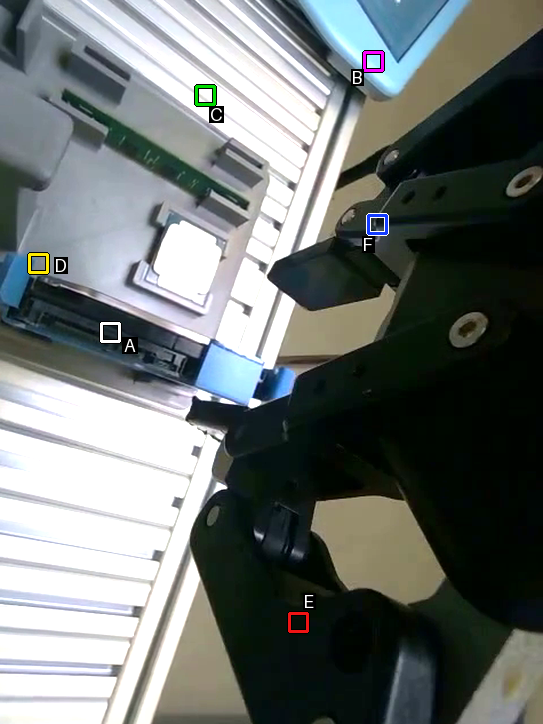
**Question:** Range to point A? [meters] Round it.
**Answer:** 0.17 m

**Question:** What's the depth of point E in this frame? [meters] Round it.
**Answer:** 0.07 m

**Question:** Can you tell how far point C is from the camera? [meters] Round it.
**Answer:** 0.34 m

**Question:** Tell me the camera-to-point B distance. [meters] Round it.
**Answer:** 0.38 m

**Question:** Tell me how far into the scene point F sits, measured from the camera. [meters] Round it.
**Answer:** 0.10 m

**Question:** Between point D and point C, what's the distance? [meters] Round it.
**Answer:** 0.18 m

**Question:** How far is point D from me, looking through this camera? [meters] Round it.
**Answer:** 0.28 m

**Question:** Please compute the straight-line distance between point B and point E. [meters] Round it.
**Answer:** 0.43 m

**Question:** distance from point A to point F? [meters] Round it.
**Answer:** 0.11 m

